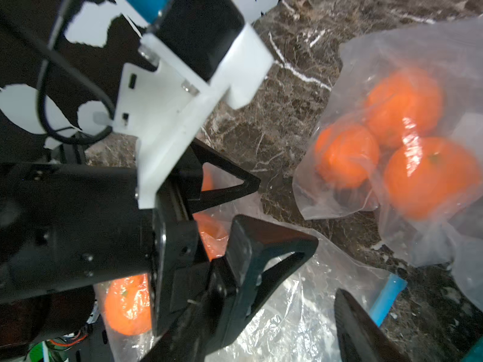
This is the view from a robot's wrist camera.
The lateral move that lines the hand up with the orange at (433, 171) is 0.144 meters right.
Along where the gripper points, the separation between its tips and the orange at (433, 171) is 0.106 meters.
